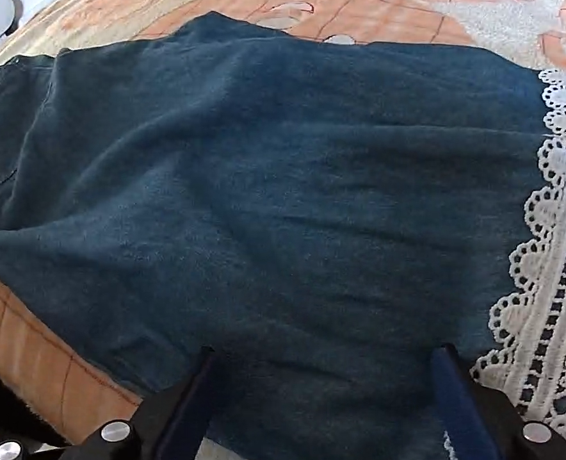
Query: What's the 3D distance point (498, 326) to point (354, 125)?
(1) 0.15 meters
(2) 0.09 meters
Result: 2
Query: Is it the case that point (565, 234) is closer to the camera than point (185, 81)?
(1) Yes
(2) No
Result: 1
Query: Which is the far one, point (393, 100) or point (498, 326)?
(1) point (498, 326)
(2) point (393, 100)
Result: 2
